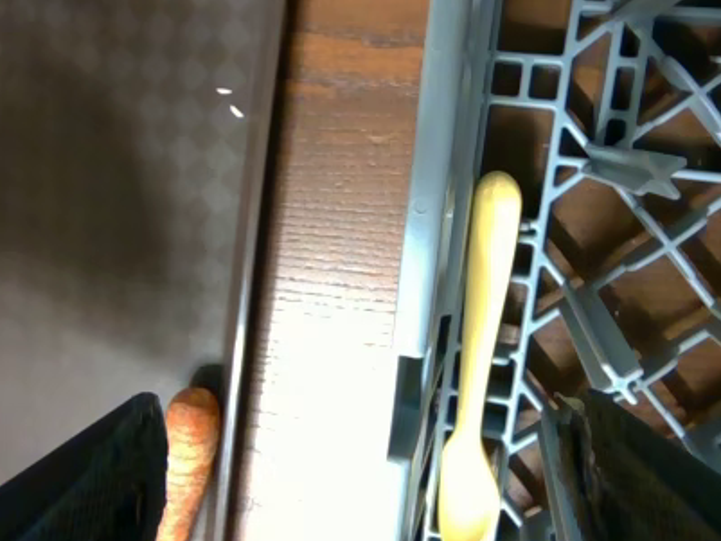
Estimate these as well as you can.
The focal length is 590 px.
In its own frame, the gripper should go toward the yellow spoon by 4.5 centimeters right and 13.1 centimeters down.
